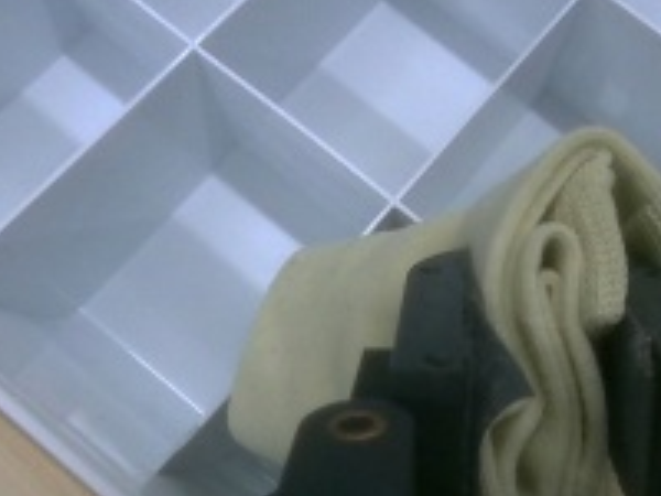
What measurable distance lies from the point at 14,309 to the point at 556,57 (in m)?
0.163

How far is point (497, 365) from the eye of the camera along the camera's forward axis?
0.083 metres

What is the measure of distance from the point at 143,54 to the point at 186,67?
45 mm

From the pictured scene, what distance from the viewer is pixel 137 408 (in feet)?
0.657

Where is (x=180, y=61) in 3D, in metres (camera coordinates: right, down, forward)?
(-0.034, -0.044, 0.180)

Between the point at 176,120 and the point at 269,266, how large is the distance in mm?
51

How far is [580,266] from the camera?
3.32 inches

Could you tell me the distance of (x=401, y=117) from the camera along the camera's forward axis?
23.2cm

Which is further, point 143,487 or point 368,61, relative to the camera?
point 368,61

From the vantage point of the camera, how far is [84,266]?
0.686 ft

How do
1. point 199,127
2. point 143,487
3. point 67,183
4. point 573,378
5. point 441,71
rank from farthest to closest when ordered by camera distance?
point 441,71 > point 199,127 > point 67,183 > point 143,487 > point 573,378

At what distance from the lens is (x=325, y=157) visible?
0.177 metres

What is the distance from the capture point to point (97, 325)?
0.220 meters

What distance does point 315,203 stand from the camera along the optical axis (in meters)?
0.223

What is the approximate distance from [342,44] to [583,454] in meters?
0.184

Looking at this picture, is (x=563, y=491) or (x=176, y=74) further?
(x=176, y=74)

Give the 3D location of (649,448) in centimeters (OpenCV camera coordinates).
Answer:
(3.3, 2.1, 6.9)

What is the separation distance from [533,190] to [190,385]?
0.149m

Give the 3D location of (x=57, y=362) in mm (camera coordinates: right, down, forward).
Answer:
(-64, 27, 186)

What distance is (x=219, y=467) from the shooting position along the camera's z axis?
178 millimetres

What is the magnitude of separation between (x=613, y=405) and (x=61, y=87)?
0.686 feet

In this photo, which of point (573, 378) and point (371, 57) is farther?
point (371, 57)

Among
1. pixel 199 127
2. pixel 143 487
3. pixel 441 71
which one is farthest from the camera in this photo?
pixel 441 71
